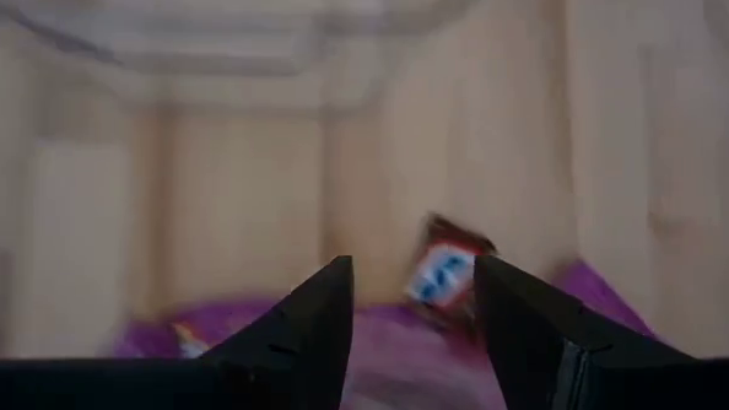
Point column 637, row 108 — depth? The depth of point column 637, row 108 is 22.3 cm.
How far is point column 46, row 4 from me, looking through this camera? The photo places point column 46, row 4 at a depth of 19.0 cm.
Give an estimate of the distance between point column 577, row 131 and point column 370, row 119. Point column 577, row 131 and point column 370, row 119 are 11.6 cm apart.
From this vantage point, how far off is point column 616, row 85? The distance from the camera to point column 616, row 85 is 22.3 cm.
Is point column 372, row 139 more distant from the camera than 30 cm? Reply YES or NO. NO
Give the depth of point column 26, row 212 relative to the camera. Measured from the camera, point column 26, row 212 is 18.0 cm away.
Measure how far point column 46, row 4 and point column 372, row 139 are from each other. The distance separating point column 46, row 4 and point column 372, row 139 is roughly 16.7 cm.
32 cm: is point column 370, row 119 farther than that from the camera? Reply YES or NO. NO
